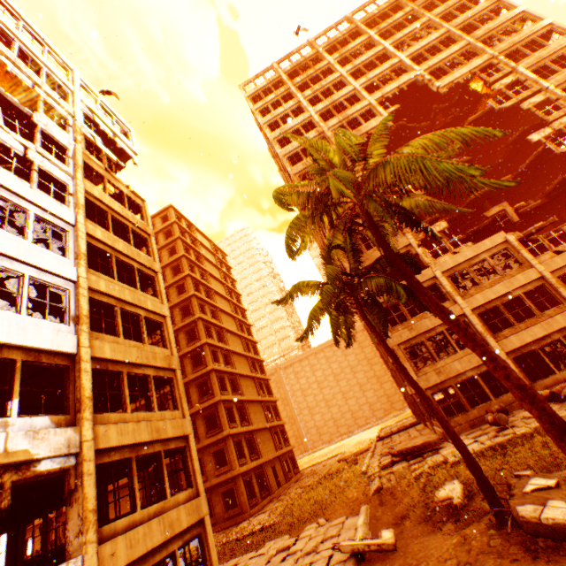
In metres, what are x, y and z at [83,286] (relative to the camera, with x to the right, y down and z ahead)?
(-7.70, 0.12, 10.93)

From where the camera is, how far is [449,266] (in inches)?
763

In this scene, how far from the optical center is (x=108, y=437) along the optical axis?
353 inches

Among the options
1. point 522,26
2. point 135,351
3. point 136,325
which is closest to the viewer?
point 135,351

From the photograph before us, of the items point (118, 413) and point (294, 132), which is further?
point (294, 132)

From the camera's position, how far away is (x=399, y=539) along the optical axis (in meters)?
9.45

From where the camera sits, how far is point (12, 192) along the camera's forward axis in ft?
33.7

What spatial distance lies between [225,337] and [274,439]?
13.2 m

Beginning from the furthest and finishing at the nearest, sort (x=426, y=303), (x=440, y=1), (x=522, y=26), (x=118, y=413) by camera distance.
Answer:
(x=440, y=1), (x=522, y=26), (x=118, y=413), (x=426, y=303)

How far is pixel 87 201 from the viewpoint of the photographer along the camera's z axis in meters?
14.2

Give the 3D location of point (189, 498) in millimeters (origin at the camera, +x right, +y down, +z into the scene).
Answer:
(-3580, 8263, 10859)

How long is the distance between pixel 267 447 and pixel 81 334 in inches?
1078

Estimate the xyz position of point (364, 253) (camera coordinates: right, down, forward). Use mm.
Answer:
(6341, -2297, 21938)

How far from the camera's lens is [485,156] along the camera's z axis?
103ft

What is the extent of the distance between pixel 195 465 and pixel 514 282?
67.6 ft

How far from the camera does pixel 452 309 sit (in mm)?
18359

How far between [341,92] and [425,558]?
3465 centimetres

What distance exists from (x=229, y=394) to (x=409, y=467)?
1910cm

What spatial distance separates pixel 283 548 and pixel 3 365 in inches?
527

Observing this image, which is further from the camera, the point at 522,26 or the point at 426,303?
the point at 522,26

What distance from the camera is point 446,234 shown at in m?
30.2

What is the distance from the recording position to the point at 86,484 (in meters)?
7.68
